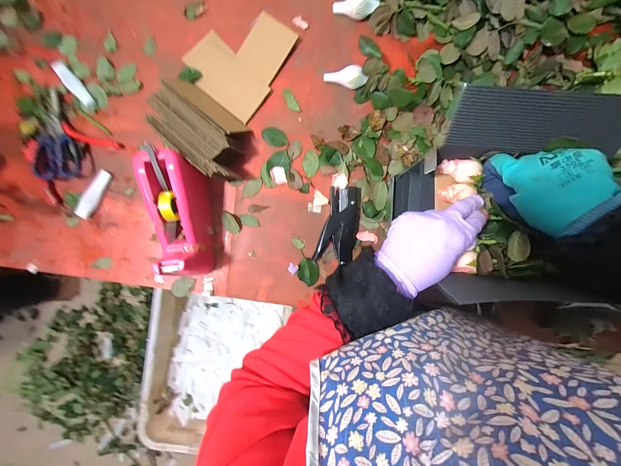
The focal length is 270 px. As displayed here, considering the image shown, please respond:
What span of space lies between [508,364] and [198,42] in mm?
636

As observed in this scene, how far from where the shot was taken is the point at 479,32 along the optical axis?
466 mm

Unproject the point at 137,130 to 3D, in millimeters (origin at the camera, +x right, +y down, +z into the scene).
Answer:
(-314, -186, 482)

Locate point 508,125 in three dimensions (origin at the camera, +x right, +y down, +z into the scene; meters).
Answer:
(0.218, -0.118, 0.293)

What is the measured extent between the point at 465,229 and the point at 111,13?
0.681 metres

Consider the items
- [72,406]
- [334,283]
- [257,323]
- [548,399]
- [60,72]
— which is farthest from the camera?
[72,406]

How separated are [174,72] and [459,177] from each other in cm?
50.9

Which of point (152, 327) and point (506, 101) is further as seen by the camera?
point (152, 327)

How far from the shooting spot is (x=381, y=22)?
1.537 ft

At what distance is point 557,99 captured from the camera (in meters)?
0.273

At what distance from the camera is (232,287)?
494 millimetres

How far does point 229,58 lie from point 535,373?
0.596m

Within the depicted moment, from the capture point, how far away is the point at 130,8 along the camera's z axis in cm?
47.8

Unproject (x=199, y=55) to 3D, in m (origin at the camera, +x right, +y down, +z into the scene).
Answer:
(-0.201, -0.323, 0.482)

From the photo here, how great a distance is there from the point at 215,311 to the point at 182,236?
0.766 m

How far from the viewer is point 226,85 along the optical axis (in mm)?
484

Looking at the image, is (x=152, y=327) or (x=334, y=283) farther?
(x=152, y=327)

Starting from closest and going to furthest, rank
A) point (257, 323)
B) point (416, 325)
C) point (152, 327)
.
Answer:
point (416, 325)
point (152, 327)
point (257, 323)

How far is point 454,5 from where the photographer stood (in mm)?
456

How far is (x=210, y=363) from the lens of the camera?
1067 mm

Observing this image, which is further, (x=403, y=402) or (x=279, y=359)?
(x=279, y=359)

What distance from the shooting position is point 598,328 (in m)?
0.494

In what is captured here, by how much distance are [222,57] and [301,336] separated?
49.5 centimetres
